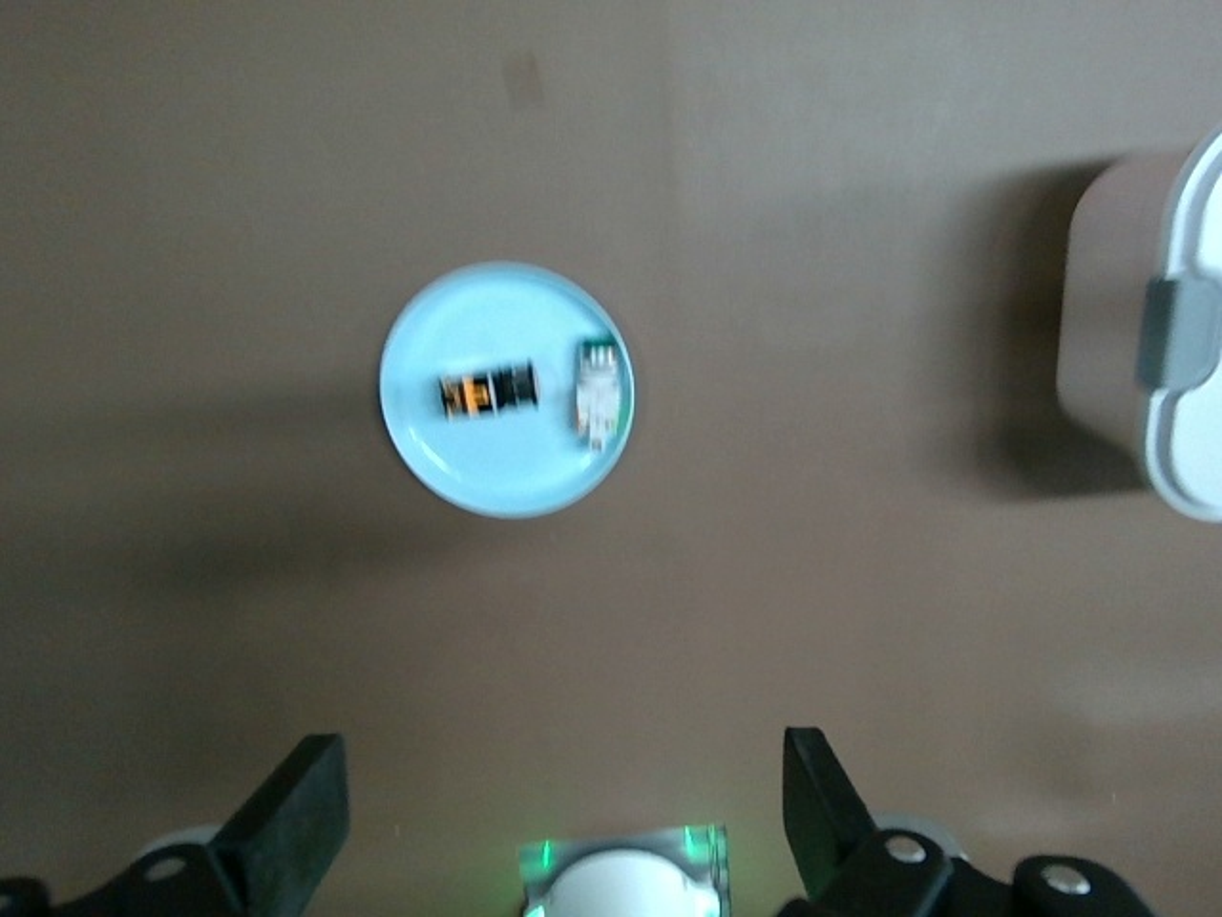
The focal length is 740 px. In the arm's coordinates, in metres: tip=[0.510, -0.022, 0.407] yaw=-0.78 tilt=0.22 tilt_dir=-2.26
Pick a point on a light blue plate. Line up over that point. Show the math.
Light blue plate: pixel (520, 463)
Spot straight below the gripper: (590, 394)
Offset right in the picture ≈ -0.057 m
Offset up in the picture ≈ -0.059 m
Picture right, in the arm's axes = (cos(yaw), sin(yaw)) = (cos(-0.78), sin(-0.78)) = (0.711, -0.703)
Picture up, in the arm's axes = (-sin(yaw), cos(yaw)) = (0.703, 0.711)
Move = offset right × picture right + offset up × picture up = -0.057 × (0.711, -0.703) + (-0.059) × (0.703, 0.711) = (-0.082, -0.002) m
Target = tip + move = (0.510, -0.022) + (-0.082, -0.002) = (0.428, -0.024) m
Length of the move = √((-0.082)² + (-0.002)²) = 0.082 m
Lined up to begin with (within 0.02 m)? 0.082 ≥ 0.02, so no
